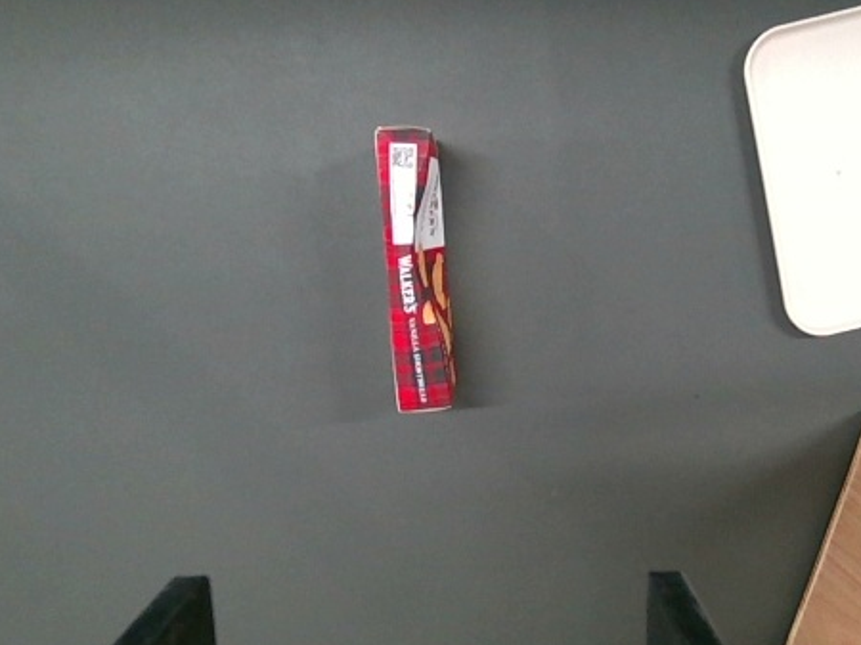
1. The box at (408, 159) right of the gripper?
No.
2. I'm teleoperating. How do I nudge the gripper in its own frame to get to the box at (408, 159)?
Left 3.7 centimeters / up 11.9 centimeters / forward 40.0 centimeters.
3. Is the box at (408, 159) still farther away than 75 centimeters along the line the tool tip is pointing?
No.
